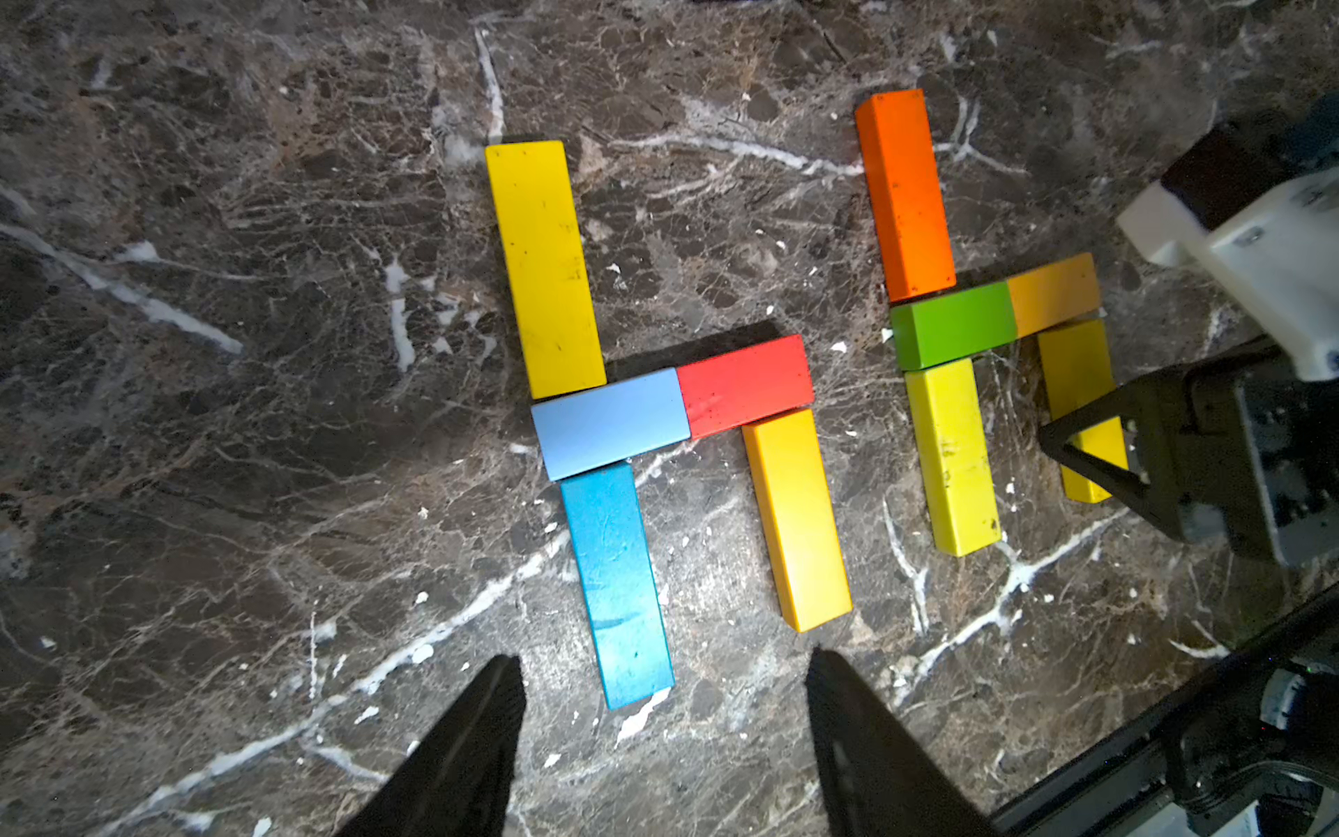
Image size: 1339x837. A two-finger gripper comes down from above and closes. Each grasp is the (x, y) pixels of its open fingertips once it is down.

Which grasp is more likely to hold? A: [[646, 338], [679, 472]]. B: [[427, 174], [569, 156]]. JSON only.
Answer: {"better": "A", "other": "off_balance"}

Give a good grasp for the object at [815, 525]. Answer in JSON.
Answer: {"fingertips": [[640, 329], [677, 483]]}

